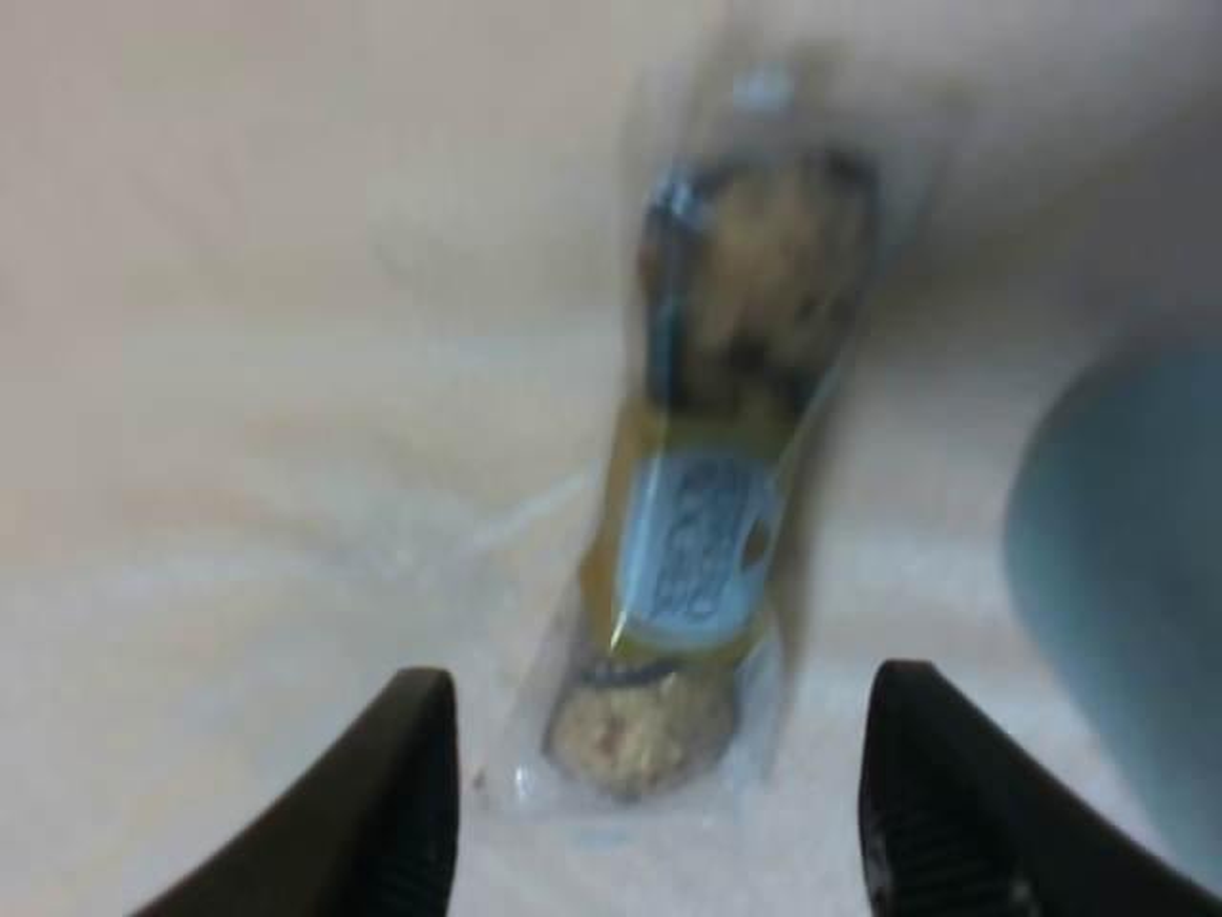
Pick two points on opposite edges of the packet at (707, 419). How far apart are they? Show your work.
Actual span ≈ 15.5 cm
Opposite edges: (589, 812), (819, 51)
Span in the image = √((819 − 589)² + (812 − 51)²) = 795 px
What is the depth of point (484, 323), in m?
0.21
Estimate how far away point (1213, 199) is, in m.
0.20
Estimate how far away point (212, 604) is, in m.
0.23
